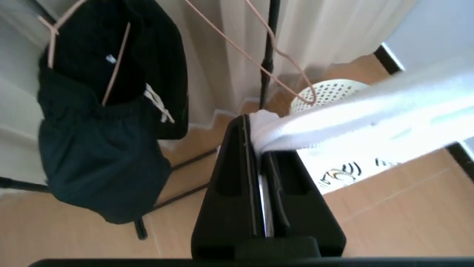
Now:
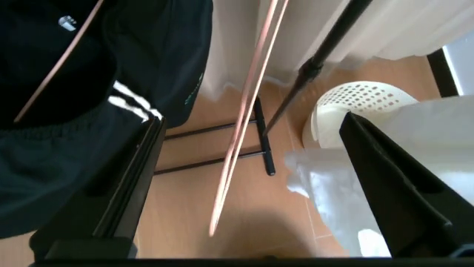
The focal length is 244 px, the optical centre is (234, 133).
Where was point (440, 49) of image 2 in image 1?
[380, 45]
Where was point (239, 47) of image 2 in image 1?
[218, 76]
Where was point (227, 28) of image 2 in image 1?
[205, 63]
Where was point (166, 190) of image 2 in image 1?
[182, 216]
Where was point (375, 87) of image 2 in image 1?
[335, 84]
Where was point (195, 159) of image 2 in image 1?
[202, 182]
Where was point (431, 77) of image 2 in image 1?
[383, 69]
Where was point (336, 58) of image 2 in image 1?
[299, 69]
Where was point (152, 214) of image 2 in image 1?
[174, 241]
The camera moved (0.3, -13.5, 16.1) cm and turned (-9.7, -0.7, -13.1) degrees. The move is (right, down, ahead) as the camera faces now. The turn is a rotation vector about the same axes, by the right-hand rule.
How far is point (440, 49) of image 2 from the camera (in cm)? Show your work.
Match in image 1: (380, 45)
Lens distortion: small
With the camera's turn undone = (380, 45) rotated by (9.7, 0.7, 13.1) degrees = (417, 34)
Shift in x = 417 - 440 = -23 px
Pixels from centre = 417 - 234 = 183 px
Depth = (focal length * move right - pixels from centre * move ahead) / shift = (244 * 0.3 - 183 * 16.1) / (-23) = (73.2 - 2946.3) / (-23) = -2873.1 / (-23) = 124.9 cm
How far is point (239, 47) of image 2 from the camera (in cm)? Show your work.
Match in image 1: (218, 76)
Lens distortion: small
With the camera's turn undone = (218, 76) rotated by (9.7, 0.7, 13.1) degrees = (239, 29)
Shift in y = 29 - 47 = -18 px
Pixels from centre = 29 - 133 = -104 px
Depth = (focal length * move down - pixels from centre * move ahead) / shift = (244 * (-13.5) - (-104) * 16.1) / (-18) = (-3294 - (-1674.4)) / (-18) = -1619.6 / (-18) = 90.0 cm
